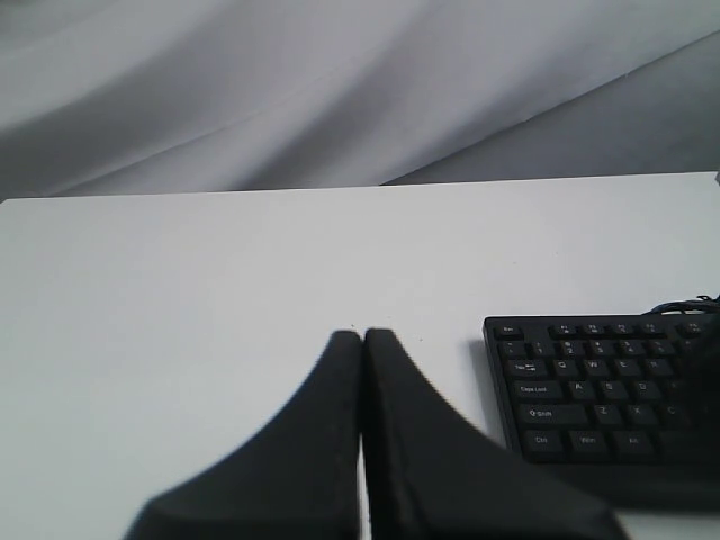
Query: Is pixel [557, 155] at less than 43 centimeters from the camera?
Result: no
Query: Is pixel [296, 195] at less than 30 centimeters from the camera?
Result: no
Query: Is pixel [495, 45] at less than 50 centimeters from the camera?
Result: no
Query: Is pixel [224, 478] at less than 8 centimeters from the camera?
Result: yes
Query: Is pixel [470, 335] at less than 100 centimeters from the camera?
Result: yes
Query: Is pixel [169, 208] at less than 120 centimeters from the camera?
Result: yes
